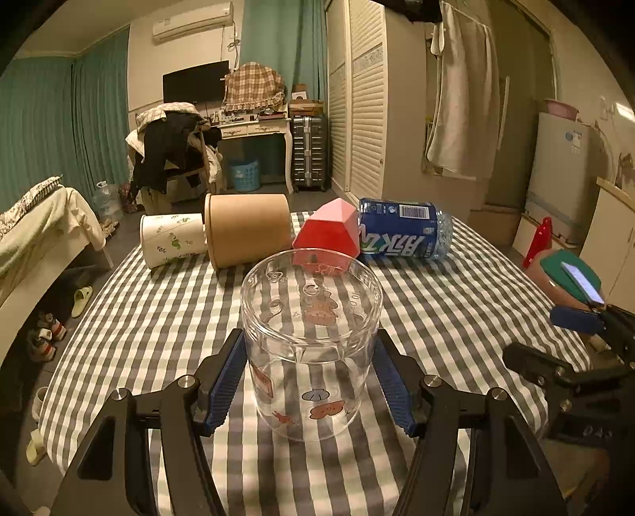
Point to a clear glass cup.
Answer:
(312, 341)

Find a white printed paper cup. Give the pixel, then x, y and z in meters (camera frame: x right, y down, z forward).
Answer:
(173, 244), at (-0.165, -0.033, 0.265)

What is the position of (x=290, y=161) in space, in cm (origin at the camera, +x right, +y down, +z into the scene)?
(-16.1, -99.1, 204.6)

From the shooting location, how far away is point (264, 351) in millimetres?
88

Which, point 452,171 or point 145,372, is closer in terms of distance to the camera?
point 145,372

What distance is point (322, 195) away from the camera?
213.7cm

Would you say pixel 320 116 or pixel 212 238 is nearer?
pixel 212 238

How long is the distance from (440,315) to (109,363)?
314 millimetres

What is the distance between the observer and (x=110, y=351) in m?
0.168

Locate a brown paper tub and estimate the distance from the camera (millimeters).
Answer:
(248, 230), 245 millimeters

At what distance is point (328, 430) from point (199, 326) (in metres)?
0.149

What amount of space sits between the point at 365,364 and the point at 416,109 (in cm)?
120.7

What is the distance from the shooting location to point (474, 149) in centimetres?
94.5

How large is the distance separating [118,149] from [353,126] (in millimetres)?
2765

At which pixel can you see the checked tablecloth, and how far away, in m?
(457, 302), 0.219 m

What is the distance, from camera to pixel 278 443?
12.2cm

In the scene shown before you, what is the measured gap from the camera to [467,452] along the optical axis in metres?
0.099

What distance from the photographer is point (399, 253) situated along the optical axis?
0.902ft

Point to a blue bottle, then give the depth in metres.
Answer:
[401, 234], 0.253 metres

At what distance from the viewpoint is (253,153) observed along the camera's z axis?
89.21 inches

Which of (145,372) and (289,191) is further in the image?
(289,191)

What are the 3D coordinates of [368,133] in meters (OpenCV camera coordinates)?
(0.370, -0.852, 1.305)

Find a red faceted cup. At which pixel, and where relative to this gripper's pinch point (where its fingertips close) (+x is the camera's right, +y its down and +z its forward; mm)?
(330,234), offset (21, -71, 109)
